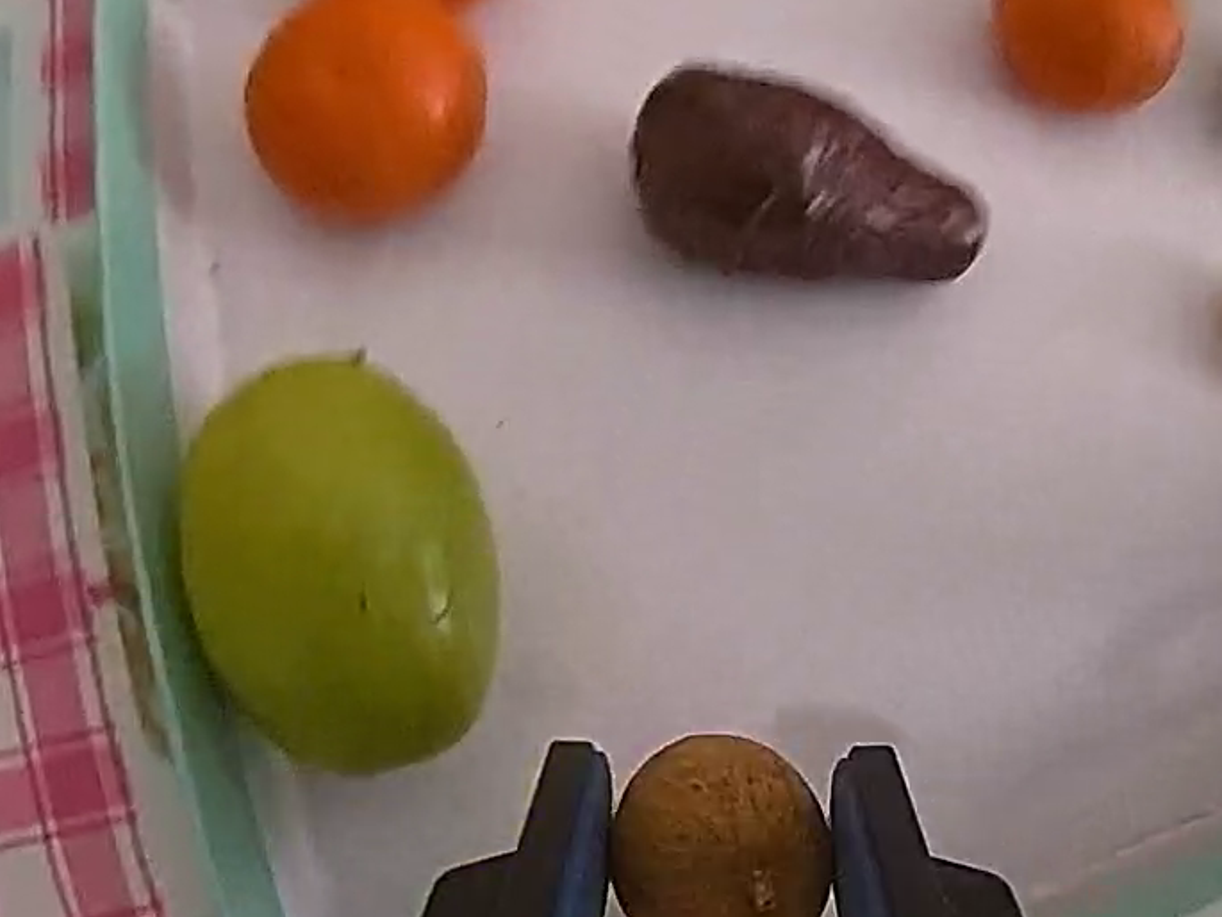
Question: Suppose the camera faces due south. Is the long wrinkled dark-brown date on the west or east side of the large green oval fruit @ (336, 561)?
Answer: West.

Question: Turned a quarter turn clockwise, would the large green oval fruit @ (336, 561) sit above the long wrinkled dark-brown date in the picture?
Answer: Yes.

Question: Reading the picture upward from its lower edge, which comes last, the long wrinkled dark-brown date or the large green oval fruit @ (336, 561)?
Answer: The long wrinkled dark-brown date.

